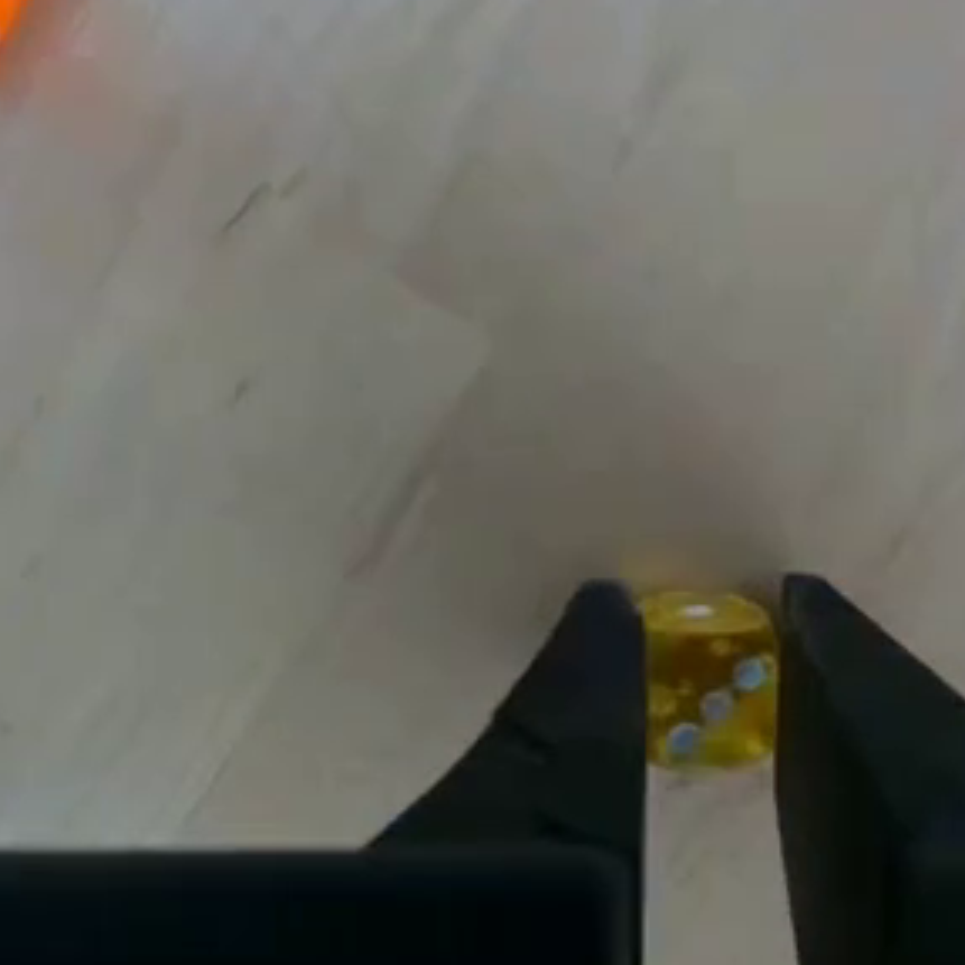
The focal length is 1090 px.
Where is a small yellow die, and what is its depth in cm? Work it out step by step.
Pixel: (707, 674)
Endpoints: (704, 590), (717, 764)
Size in the image = sqrt((717 - 704)^2 + (764 - 590)^2) = 174 px
Physical size ≈ 1.5 cm
Depth = focal length * physical size / size in the image = 1090 * 1.5 / 174 = 9.4 cm
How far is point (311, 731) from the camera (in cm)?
8.8
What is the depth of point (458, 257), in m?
0.081
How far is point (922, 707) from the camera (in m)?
0.077
